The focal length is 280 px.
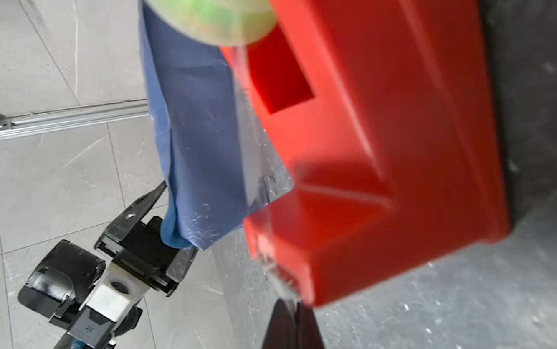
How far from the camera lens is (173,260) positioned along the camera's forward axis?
351 mm

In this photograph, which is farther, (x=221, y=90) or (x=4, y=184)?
(x=4, y=184)

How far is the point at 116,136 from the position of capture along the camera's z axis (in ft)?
2.739

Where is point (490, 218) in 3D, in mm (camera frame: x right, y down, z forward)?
(60, 11, 77)

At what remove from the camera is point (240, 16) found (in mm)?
73

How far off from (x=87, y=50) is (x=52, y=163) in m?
0.322

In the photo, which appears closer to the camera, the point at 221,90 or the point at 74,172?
the point at 221,90

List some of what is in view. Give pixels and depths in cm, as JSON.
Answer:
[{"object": "tape dispenser", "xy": [387, 117], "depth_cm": 6.4}]

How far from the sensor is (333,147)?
0.245 feet

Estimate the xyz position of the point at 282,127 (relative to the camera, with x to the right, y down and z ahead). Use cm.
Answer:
(0.1, -1.5, 9.2)

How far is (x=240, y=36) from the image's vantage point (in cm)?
7.9

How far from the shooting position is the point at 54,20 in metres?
0.529

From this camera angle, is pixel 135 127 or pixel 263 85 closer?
pixel 263 85

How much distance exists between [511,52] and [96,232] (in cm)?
88.6

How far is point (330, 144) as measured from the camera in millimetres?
75

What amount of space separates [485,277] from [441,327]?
3.5cm

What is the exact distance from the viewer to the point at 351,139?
0.221 ft

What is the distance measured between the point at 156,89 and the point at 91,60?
0.556 meters
